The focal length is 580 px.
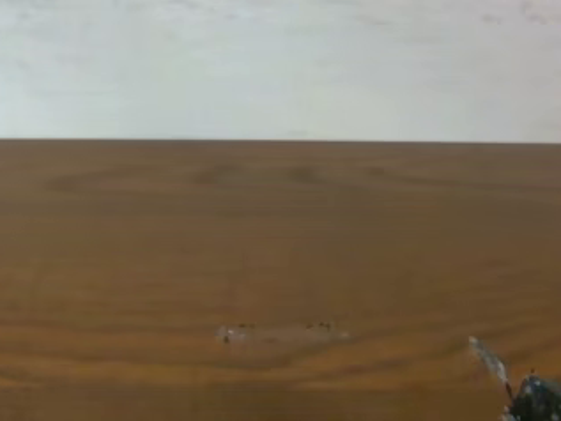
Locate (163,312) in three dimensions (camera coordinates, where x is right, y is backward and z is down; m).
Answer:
(-0.077, -0.369, 0.067)

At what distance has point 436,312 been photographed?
1.297 ft

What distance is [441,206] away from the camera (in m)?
0.524

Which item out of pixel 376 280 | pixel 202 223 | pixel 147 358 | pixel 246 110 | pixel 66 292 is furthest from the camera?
pixel 246 110

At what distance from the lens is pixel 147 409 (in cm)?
29.9

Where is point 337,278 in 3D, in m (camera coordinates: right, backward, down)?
(0.039, -0.418, 0.049)

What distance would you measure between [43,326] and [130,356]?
0.209 ft

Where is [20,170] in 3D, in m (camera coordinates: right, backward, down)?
(-0.251, -0.527, -0.038)

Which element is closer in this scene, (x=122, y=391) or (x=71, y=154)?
(x=122, y=391)

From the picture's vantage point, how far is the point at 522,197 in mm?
553

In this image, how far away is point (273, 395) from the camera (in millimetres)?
317

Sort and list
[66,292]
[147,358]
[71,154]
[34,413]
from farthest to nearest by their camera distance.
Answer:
[71,154]
[66,292]
[147,358]
[34,413]

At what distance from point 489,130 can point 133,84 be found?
1.249 feet

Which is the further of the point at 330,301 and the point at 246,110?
the point at 246,110

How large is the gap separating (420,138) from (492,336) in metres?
0.311

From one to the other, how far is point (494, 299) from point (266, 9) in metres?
0.335

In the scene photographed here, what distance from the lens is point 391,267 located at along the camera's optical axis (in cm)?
43.5

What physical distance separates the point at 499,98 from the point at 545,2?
0.318ft

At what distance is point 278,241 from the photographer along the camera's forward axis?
0.454 m

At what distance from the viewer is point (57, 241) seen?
16.88 inches

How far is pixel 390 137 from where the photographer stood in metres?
0.640

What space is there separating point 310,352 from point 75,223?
22.6cm

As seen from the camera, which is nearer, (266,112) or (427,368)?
(427,368)
